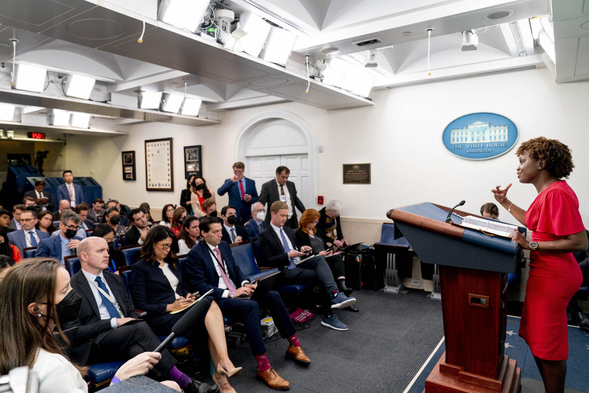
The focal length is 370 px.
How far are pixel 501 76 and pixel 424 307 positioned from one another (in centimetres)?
318

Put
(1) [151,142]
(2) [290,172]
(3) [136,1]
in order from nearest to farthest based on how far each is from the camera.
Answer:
1. (3) [136,1]
2. (2) [290,172]
3. (1) [151,142]

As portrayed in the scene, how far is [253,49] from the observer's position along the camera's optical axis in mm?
3535

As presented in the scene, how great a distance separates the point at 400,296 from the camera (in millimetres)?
5113

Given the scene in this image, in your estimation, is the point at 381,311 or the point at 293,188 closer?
the point at 381,311

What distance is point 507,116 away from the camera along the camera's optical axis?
4.81 metres

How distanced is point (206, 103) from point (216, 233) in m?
4.69

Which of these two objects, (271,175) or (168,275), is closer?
(168,275)

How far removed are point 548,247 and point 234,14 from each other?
9.97ft

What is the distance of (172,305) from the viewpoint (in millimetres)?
2850

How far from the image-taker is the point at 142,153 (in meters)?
9.12

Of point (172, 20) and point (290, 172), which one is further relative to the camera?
point (290, 172)

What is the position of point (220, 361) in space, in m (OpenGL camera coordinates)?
(-0.54, -1.19, -2.66)

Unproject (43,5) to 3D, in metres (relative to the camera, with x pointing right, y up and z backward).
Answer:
(-1.54, 1.17, -2.25)

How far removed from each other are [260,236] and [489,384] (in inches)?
105

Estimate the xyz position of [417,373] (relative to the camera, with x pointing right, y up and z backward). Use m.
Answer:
(0.99, -1.44, -2.98)

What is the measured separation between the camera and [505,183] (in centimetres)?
490

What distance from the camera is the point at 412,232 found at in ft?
6.73

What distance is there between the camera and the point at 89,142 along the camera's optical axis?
10695mm

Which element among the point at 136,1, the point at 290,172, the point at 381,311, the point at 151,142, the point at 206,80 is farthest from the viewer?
the point at 151,142

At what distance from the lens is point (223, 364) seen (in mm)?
2643

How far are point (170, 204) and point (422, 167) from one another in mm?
3685

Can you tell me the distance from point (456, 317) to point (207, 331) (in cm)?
172
